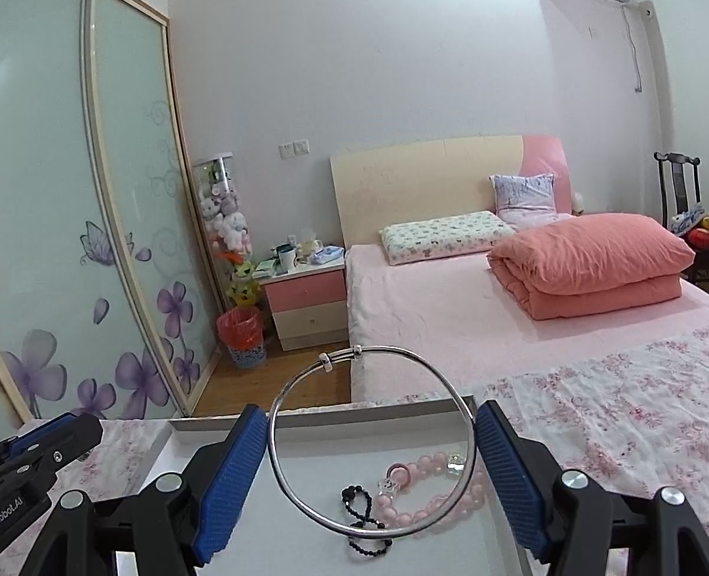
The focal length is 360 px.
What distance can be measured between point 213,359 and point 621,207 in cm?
304.4

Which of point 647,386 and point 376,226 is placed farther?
point 376,226

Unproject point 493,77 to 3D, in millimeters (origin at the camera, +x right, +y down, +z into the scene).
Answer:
(851, -1349, 1913)

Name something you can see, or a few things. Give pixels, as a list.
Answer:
- large thin silver hoop bangle (374, 442)
- pink bead bracelet (433, 498)

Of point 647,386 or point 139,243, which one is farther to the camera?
point 139,243

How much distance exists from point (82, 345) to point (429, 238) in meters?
1.610

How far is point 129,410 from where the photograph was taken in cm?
121.6

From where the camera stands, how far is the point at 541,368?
85.5cm

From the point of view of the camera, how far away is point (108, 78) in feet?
3.973

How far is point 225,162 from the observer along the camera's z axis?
195.3 centimetres

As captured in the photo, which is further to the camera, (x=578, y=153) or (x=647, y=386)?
(x=578, y=153)

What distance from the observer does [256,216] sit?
7.195ft

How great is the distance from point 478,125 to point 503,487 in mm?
2331

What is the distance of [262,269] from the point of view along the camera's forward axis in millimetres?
2056

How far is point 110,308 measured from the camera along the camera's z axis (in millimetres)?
1249

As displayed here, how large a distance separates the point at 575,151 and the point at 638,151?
669mm

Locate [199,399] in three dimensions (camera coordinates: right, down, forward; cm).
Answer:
(-83.2, 57.8, 175.6)

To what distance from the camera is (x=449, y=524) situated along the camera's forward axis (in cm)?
22.4
